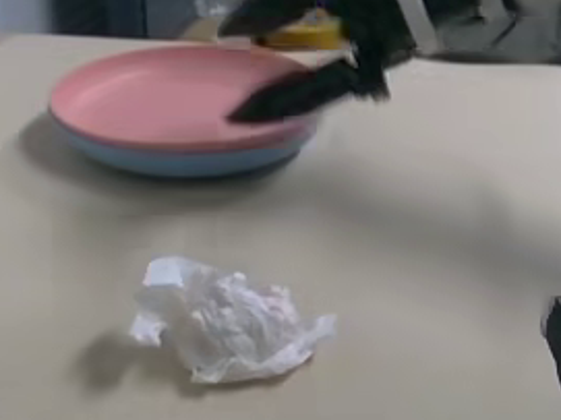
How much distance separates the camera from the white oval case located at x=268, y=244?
This photo doesn't show any white oval case.

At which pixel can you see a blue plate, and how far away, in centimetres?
x=145, y=156, 48.5 cm

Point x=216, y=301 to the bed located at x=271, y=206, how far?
I don't see any bed in this image.

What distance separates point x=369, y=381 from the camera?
roughly 34.6 cm

